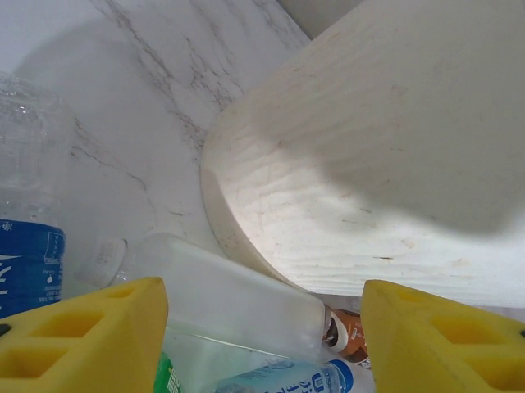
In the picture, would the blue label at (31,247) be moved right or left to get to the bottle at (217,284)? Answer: Right
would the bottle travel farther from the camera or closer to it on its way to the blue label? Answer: Closer
